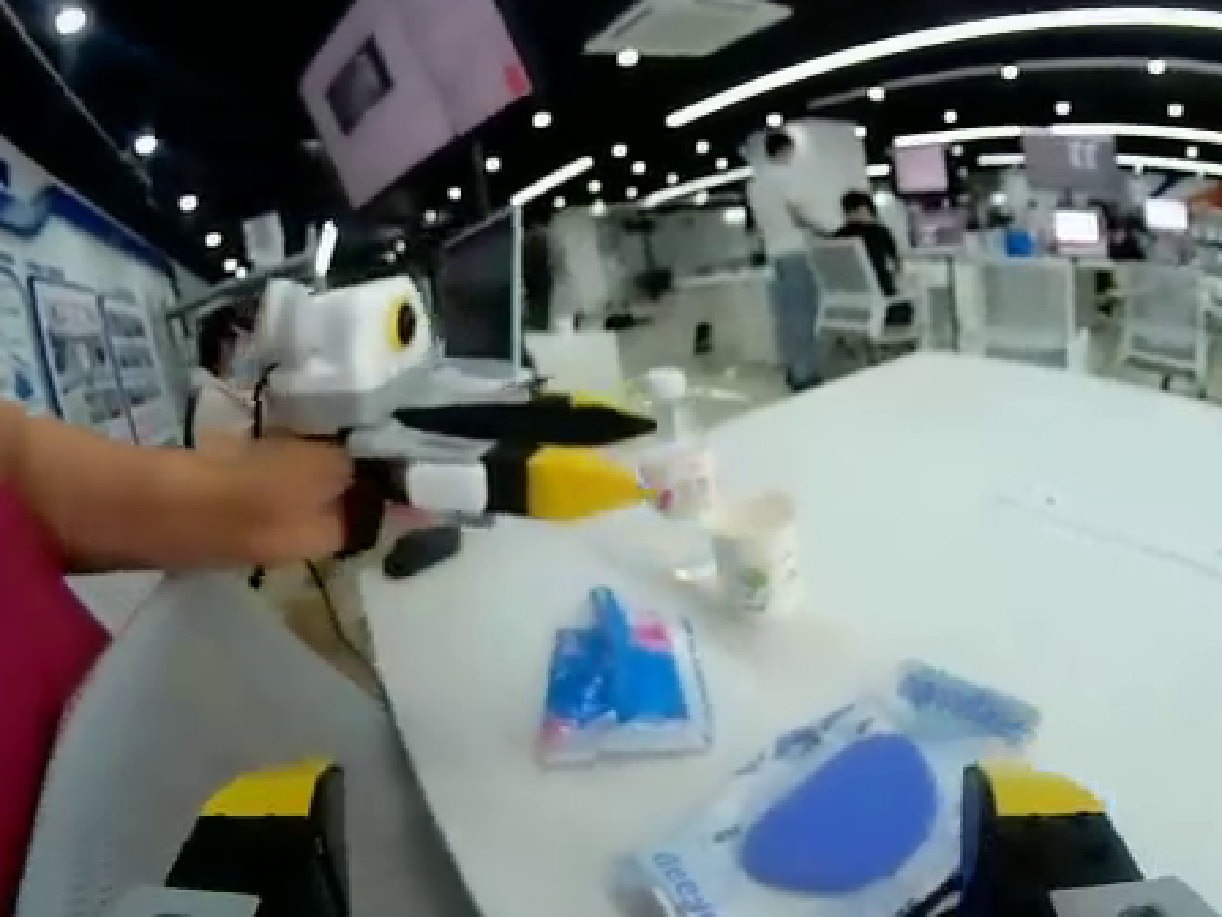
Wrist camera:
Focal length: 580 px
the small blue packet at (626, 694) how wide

approximately 10.4 cm

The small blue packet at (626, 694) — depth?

approximately 33.9 cm

